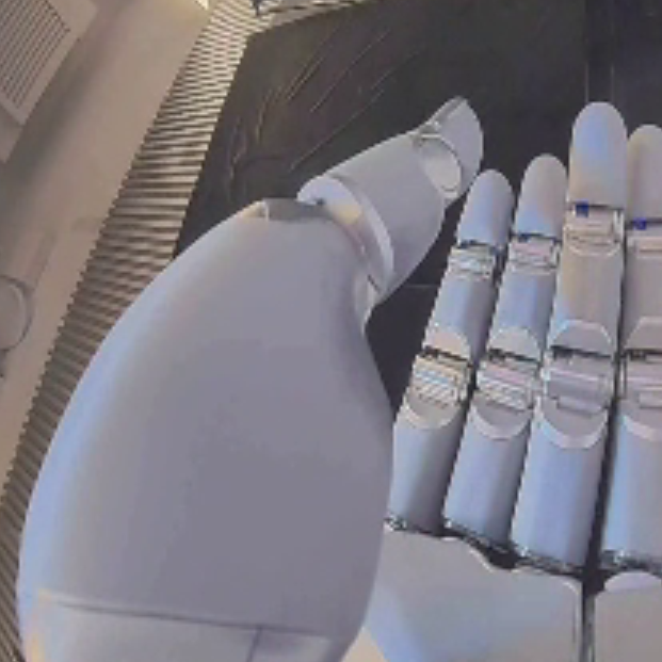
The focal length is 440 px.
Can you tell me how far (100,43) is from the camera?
1.70 m

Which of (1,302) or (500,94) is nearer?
(500,94)

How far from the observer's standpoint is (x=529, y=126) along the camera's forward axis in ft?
2.88

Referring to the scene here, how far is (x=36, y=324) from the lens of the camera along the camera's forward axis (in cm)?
154.6

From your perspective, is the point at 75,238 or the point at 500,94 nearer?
the point at 500,94

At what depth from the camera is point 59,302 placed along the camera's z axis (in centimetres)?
159.3

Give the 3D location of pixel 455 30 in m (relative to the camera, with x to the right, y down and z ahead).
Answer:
(0.343, -0.664, 1.055)

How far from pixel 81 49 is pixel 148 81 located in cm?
34.8

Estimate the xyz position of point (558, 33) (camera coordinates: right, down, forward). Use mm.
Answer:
(584, -606, 918)

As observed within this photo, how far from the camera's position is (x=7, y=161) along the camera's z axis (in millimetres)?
1493

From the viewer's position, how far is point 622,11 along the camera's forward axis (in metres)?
0.86

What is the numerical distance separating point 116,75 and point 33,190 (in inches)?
22.72

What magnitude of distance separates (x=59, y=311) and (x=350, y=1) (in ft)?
4.81

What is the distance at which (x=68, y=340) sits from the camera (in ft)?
4.63

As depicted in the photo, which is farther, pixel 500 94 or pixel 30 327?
pixel 30 327

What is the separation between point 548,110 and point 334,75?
622 millimetres

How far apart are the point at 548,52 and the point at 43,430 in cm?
179.6

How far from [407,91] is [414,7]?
0.30m

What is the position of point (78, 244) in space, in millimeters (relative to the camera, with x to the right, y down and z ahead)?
(-1070, -272, 1656)

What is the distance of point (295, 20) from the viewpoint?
1382 mm

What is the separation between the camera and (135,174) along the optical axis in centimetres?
152.9
